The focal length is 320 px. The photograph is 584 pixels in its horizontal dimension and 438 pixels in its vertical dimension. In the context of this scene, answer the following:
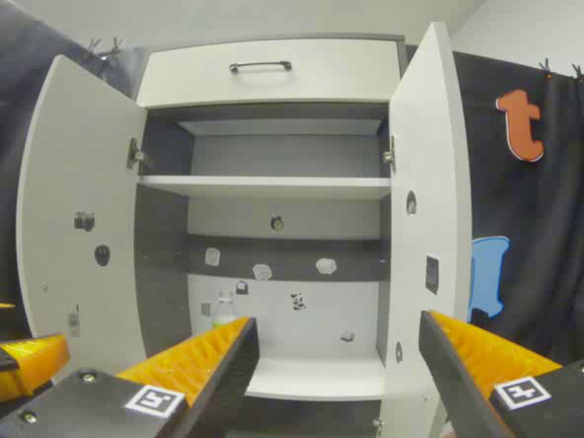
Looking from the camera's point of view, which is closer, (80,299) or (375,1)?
(80,299)

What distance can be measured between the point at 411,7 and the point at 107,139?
7.755 ft

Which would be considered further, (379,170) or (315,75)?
(379,170)

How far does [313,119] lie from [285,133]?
0.452ft

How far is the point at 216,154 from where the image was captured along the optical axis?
0.813 meters

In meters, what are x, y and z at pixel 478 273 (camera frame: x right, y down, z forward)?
(0.564, 0.207, 0.839)

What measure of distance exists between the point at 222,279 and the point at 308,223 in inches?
11.30

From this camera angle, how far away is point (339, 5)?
5.828 ft

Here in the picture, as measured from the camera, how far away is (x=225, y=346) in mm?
123

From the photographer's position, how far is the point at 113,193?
0.471 m

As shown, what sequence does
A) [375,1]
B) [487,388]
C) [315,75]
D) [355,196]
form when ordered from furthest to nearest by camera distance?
[375,1] → [355,196] → [315,75] → [487,388]

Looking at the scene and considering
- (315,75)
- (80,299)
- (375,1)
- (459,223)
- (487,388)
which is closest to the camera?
(487,388)

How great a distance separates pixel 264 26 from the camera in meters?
2.049

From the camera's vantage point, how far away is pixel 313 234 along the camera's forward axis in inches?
31.16

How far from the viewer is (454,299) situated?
0.234 meters

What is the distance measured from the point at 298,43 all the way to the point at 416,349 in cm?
61.1

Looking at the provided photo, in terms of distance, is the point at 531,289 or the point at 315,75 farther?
the point at 531,289

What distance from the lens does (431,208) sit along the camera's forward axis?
0.299 m

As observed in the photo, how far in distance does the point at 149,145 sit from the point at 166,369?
0.580 meters

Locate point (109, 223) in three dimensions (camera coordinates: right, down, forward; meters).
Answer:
(-0.303, 0.016, 0.461)

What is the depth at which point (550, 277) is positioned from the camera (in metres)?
0.788

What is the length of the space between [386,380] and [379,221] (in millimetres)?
436

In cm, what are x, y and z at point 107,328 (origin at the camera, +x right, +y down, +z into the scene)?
(-31.1, 21.1, 43.5)
